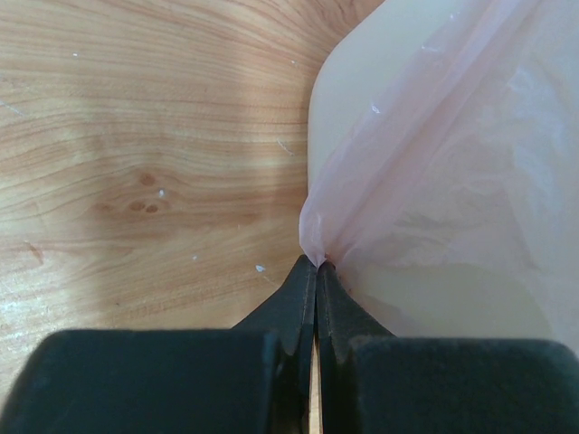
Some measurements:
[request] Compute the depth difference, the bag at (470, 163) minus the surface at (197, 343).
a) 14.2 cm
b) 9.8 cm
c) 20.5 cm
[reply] a) 14.2 cm
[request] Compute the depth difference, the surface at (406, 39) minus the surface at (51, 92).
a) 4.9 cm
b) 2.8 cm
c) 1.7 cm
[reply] b) 2.8 cm
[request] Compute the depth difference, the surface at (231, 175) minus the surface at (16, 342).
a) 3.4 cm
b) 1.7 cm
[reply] a) 3.4 cm
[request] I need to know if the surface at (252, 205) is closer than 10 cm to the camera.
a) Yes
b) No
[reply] b) No
